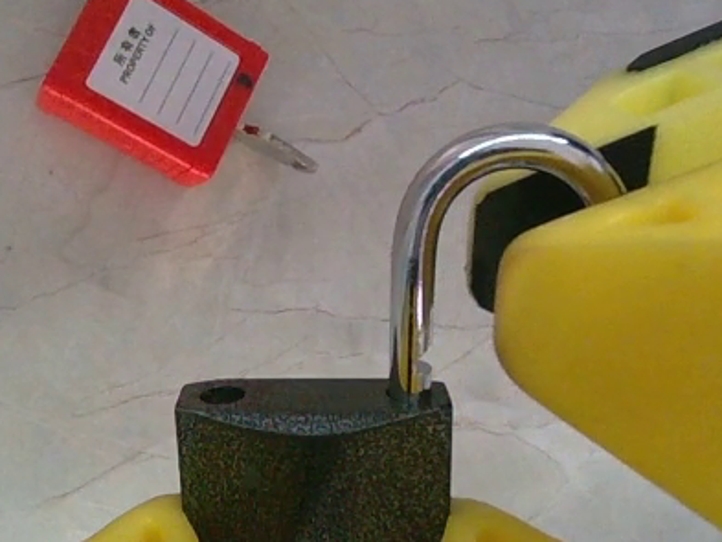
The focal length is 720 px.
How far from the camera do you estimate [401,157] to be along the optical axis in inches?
9.19

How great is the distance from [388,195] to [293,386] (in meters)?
0.147

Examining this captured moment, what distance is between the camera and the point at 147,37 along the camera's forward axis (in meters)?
0.171

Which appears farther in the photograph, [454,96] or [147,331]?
[454,96]

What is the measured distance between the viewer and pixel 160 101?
173 mm

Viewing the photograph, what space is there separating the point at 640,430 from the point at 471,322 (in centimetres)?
18.2

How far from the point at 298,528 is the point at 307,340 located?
134 millimetres

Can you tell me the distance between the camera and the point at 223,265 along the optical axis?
0.661 ft

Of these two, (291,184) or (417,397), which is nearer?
(417,397)

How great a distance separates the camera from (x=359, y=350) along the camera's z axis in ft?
0.734

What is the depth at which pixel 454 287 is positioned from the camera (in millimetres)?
243

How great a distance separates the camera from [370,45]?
22.8cm

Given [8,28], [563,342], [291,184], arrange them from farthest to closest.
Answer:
1. [291,184]
2. [8,28]
3. [563,342]

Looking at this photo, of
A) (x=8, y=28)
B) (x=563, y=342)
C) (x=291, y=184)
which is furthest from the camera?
(x=291, y=184)

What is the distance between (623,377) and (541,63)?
0.222m

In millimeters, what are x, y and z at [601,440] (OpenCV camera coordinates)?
(22, 16, 68)

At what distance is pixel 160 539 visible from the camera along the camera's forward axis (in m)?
0.080

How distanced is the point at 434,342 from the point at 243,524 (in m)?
0.162

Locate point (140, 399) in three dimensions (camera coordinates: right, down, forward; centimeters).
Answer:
(-5.9, 3.4, 18.9)

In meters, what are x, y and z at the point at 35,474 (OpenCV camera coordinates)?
(-0.081, 0.051, 0.175)

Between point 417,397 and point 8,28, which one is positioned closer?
point 417,397

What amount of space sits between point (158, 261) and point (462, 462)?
0.398 feet

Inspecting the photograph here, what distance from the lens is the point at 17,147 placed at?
17.4 centimetres
